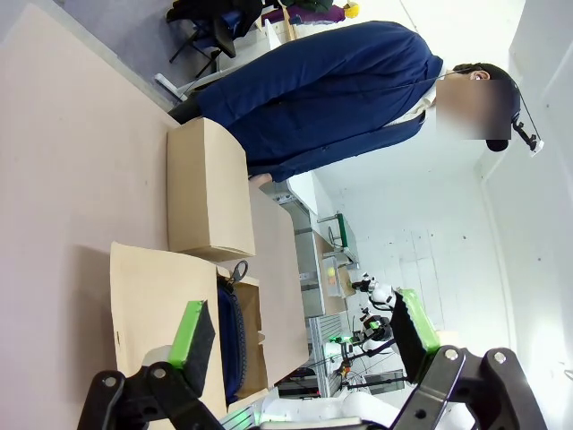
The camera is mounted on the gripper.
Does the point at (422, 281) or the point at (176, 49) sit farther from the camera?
the point at (422, 281)
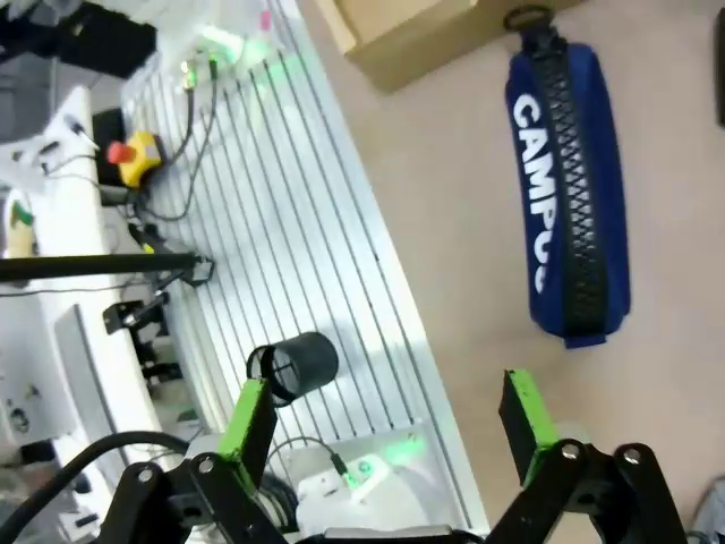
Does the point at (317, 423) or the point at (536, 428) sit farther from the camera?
the point at (317, 423)
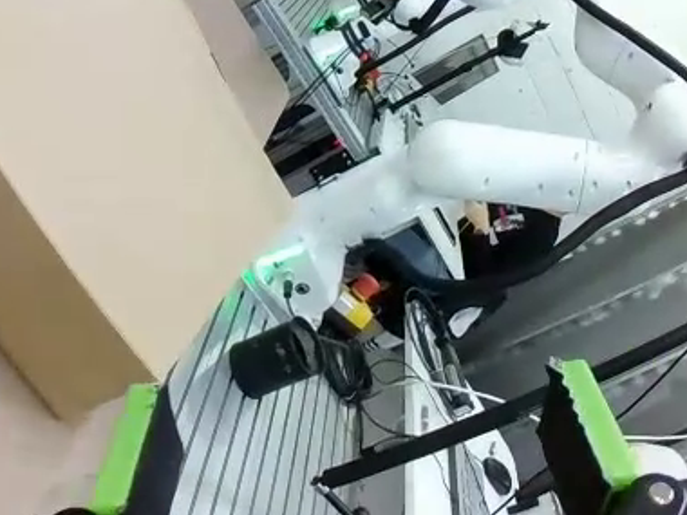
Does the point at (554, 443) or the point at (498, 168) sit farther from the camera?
the point at (498, 168)
